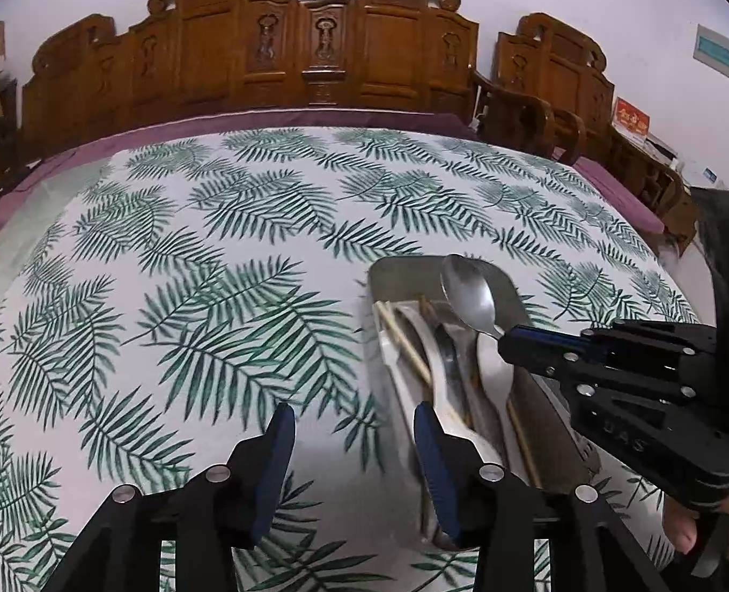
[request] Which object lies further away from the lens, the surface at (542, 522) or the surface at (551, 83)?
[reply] the surface at (551, 83)
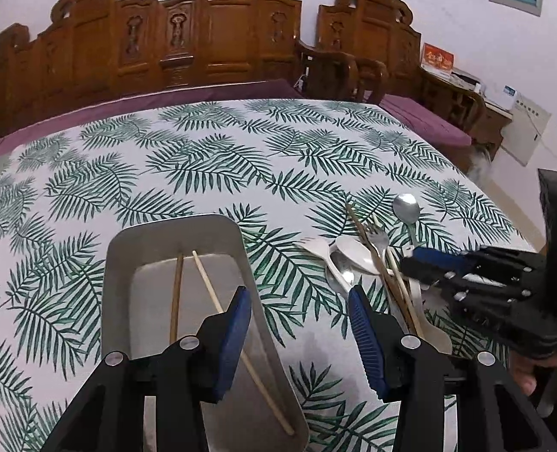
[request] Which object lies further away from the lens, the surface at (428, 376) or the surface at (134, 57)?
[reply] the surface at (134, 57)
